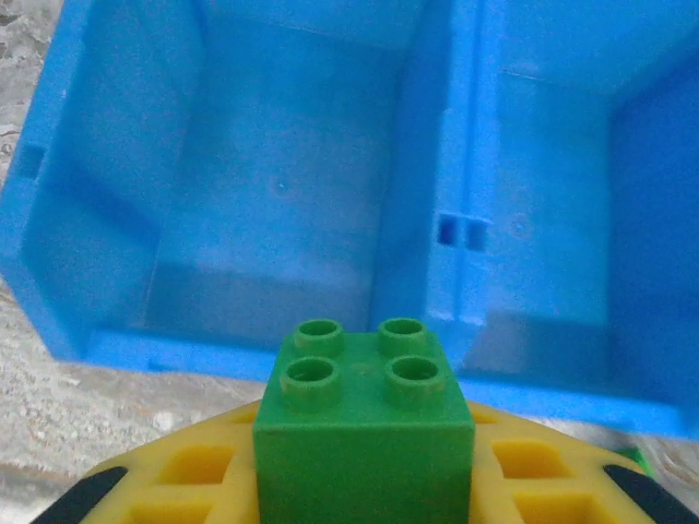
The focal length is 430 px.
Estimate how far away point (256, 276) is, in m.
0.249
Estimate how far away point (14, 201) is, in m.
0.134
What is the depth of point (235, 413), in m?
0.082
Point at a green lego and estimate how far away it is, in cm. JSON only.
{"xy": [365, 428], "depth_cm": 6.2}
